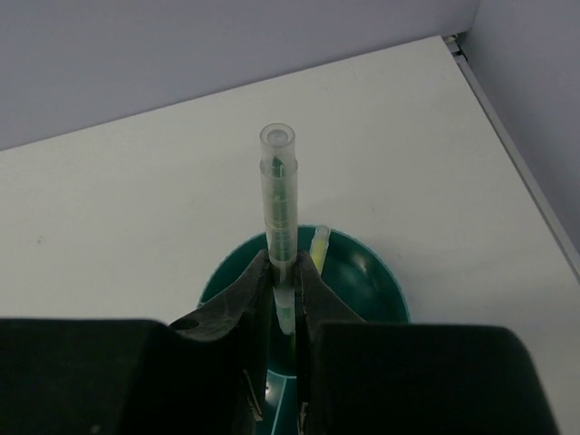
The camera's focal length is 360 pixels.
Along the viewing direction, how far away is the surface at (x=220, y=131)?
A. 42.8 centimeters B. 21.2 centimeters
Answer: A
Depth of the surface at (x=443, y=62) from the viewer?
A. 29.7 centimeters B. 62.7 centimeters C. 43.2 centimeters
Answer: C
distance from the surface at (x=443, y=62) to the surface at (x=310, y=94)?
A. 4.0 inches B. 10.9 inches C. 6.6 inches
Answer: C
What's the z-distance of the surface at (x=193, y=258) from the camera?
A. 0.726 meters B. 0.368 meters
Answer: B
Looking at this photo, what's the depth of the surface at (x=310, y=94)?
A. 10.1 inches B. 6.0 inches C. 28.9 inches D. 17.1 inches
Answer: D
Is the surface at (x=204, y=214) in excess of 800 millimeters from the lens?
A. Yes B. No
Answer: B
